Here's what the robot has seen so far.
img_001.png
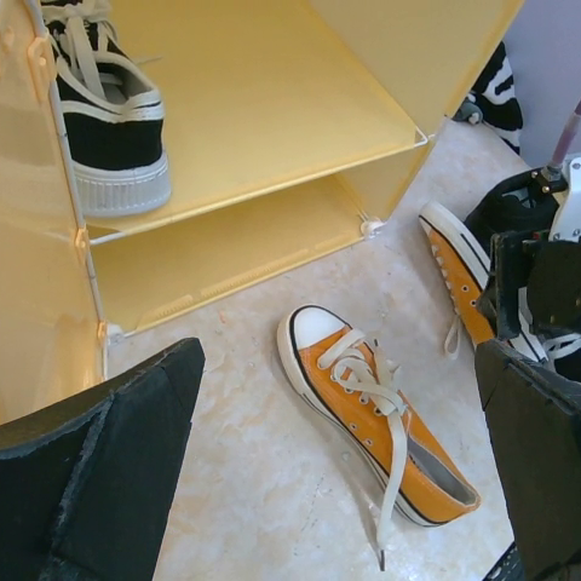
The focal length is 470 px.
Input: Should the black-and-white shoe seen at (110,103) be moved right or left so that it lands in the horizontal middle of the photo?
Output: right
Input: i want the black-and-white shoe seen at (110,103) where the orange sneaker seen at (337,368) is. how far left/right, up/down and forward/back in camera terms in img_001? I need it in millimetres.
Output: 149 millimeters to the right / 197 millimeters down / 137 millimeters forward
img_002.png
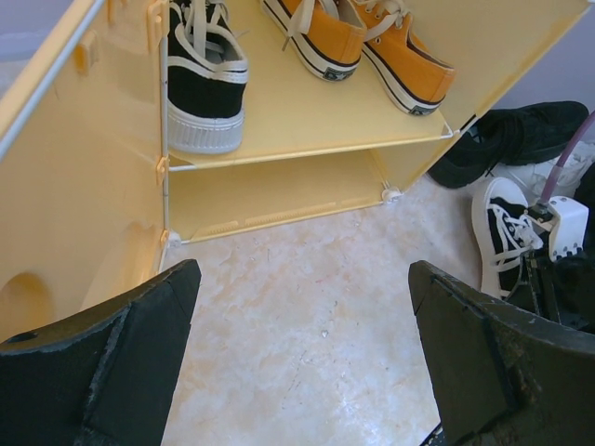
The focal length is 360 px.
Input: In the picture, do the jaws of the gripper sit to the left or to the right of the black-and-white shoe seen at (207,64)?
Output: right
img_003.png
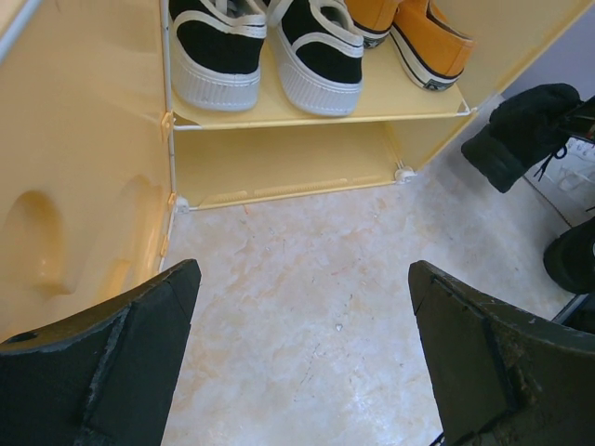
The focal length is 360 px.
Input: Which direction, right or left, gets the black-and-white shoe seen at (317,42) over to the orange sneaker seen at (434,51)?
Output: right
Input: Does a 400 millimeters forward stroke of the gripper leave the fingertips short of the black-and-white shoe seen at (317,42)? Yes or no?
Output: no
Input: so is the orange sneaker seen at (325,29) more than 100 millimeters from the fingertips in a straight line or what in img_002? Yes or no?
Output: yes
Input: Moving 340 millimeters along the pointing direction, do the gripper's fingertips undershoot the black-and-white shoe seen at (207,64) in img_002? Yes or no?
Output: no
